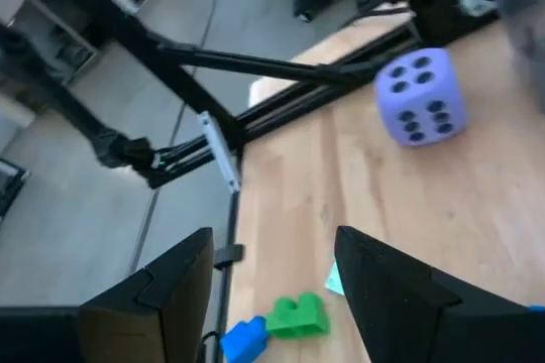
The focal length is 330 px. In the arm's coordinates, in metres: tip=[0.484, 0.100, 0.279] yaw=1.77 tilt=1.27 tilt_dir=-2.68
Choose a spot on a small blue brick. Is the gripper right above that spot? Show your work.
Small blue brick: at (243, 343)
Where the gripper would land: below the image
Error right in the image ≈ -0.199 m
Error up in the image ≈ 0.078 m
Image right, in the arm's axes = (cos(yaw), sin(yaw)) = (cos(1.77), sin(1.77)) = (-0.198, 0.980)
Image up, in the arm's axes = (-sin(yaw), cos(yaw)) = (-0.980, -0.198)
Move = error right · image right + error up · image up = -0.199 · (-0.198, 0.980) + 0.078 · (-0.980, -0.198) = (-0.037, -0.210) m
New position = tip + move = (0.484, 0.100) + (-0.037, -0.210) = (0.447, -0.110) m
Length of the move = √((-0.037)² + (-0.210)²) = 0.213 m
Lined up (within 0.02 m)? 0.213 ≥ 0.02, so no
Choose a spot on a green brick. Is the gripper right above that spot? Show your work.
Green brick: at (297, 321)
Where the gripper would land: below the image
Error right in the image ≈ -0.124 m
Error up in the image ≈ 0.082 m
Image right, in the arm's axes = (cos(yaw), sin(yaw)) = (cos(1.77), sin(1.77)) = (-0.198, 0.980)
Image up, in the arm's axes = (-sin(yaw), cos(yaw)) = (-0.980, -0.198)
Move = error right · image right + error up · image up = -0.124 · (-0.198, 0.980) + 0.082 · (-0.980, -0.198) = (-0.056, -0.138) m
New position = tip + move = (0.484, 0.100) + (-0.056, -0.138) = (0.428, -0.038) m
Length of the move = √((-0.056)² + (-0.138)²) = 0.149 m
Lined up (within 0.02 m)? 0.149 ≥ 0.02, so no
